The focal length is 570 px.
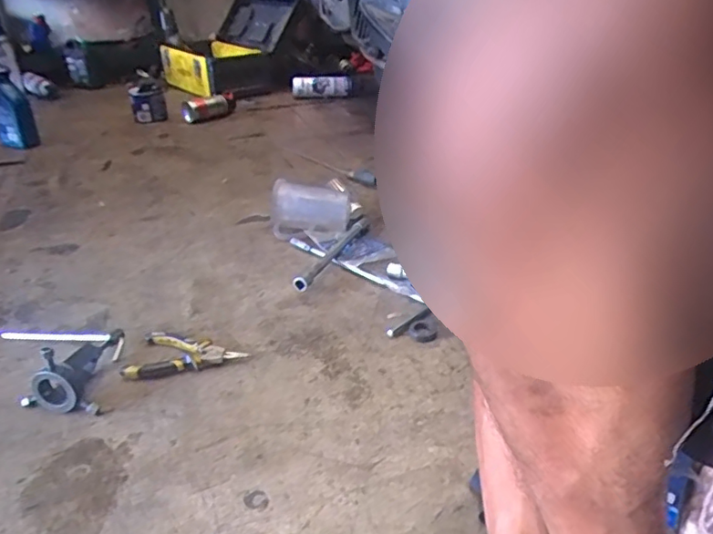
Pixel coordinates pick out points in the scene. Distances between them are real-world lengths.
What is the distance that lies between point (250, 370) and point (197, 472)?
0.163 metres

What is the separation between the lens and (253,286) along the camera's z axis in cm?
91.4

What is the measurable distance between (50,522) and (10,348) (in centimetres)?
35.4

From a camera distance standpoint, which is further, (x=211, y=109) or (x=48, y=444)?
(x=211, y=109)

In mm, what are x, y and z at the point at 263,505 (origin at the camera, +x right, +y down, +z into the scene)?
(-88, 227, 542)

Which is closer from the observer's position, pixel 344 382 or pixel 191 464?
pixel 191 464

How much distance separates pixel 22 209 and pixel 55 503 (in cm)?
100.6

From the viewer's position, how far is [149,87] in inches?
91.90

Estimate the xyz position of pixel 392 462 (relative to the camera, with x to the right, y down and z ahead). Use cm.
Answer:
(3.7, 20.0, 58.4)

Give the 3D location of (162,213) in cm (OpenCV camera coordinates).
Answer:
(-40.8, -11.2, 120.0)

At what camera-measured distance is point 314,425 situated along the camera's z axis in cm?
63.4

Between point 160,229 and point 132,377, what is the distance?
0.494 m

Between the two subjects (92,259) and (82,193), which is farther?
(82,193)

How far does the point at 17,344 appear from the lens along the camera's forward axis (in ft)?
2.642

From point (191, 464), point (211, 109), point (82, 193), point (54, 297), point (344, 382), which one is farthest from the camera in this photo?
point (211, 109)

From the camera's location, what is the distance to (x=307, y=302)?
33.84 inches

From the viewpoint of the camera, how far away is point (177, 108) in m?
2.120

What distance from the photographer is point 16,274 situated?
1024 mm

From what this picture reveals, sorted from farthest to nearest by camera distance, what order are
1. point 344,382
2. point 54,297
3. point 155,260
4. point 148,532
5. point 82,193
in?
1. point 82,193
2. point 155,260
3. point 54,297
4. point 344,382
5. point 148,532

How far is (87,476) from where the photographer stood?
58.4 cm

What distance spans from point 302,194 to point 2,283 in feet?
1.798

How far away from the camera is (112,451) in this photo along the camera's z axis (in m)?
0.611

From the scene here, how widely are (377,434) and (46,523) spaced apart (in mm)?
330
